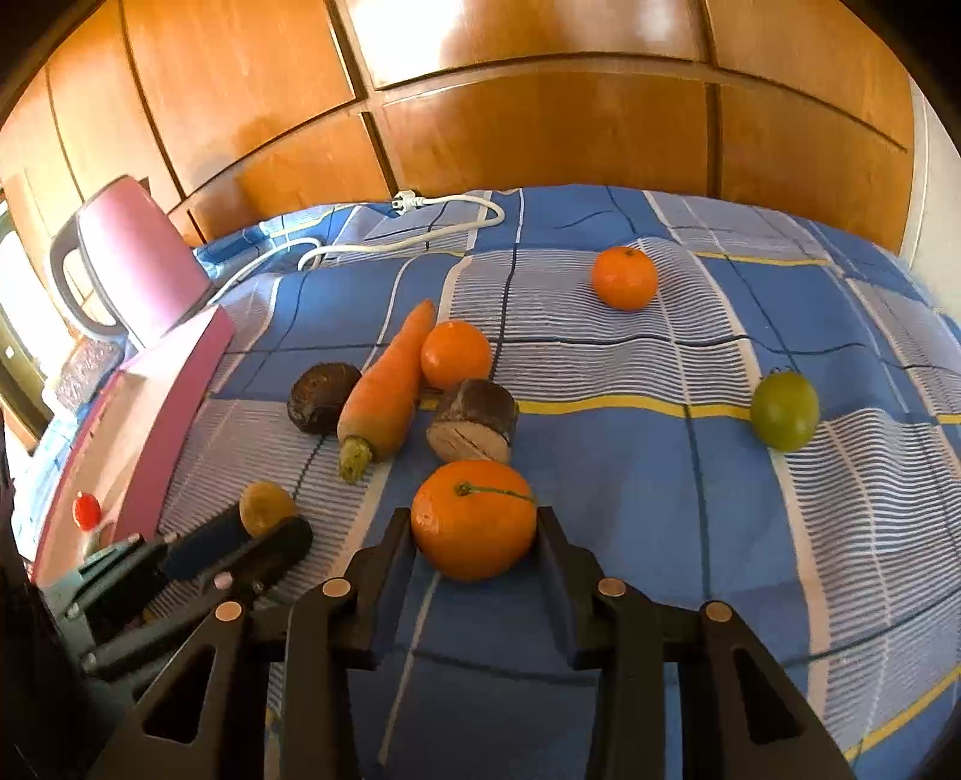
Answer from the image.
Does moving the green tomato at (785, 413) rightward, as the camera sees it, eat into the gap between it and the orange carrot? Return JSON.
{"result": "no"}
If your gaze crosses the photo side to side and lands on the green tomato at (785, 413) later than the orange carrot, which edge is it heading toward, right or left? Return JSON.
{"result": "right"}
